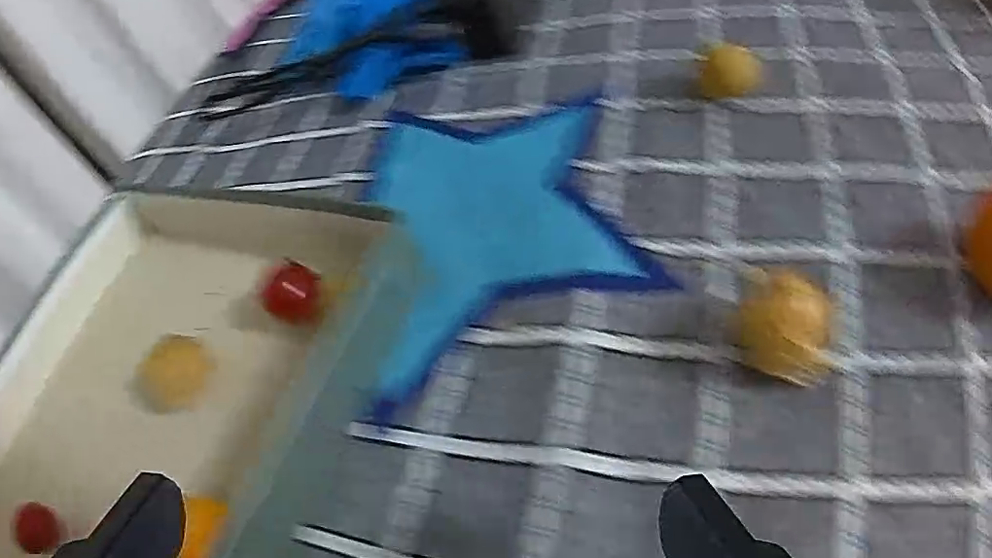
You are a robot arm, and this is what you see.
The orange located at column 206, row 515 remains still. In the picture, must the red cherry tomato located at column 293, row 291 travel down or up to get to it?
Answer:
down
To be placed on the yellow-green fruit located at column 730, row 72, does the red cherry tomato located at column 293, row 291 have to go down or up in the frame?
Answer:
up
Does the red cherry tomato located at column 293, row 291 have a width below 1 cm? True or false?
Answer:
false
